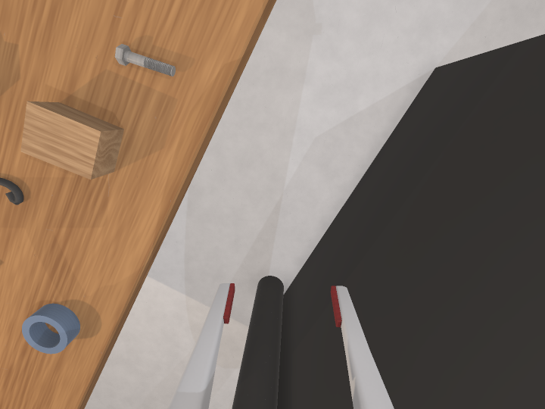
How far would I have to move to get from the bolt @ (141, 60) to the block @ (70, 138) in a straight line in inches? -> 3 inches
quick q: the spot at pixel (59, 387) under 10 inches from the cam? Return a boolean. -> false
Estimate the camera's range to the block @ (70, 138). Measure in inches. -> 9 inches
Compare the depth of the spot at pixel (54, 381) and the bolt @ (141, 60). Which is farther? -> the spot at pixel (54, 381)
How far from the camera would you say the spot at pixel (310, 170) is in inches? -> 34 inches
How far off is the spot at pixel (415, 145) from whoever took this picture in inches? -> 25 inches
